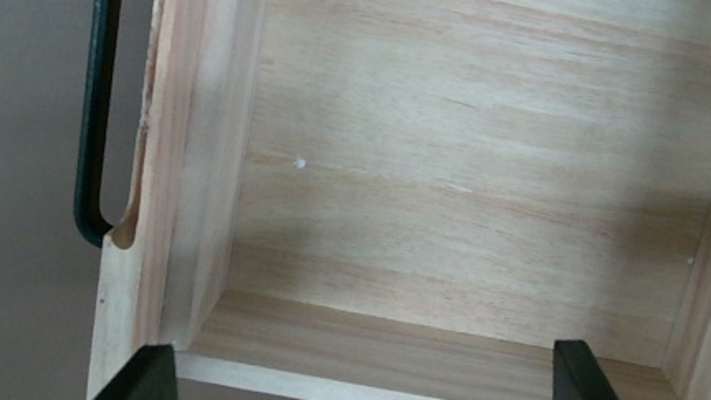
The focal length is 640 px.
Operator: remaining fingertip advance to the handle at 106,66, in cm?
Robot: 14.0 centimeters
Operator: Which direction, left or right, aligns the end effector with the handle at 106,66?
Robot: left
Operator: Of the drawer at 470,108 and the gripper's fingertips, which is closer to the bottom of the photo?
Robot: the gripper's fingertips
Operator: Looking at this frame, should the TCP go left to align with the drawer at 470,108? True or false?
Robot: false
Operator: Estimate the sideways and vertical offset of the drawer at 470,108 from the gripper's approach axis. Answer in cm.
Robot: 4.7 centimeters to the right, 2.6 centimeters up
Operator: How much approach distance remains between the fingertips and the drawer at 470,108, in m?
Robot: 0.192 meters
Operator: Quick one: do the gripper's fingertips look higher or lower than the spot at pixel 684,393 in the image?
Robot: higher
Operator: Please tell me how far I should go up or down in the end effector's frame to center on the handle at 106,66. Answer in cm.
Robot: 5.3 centimeters up
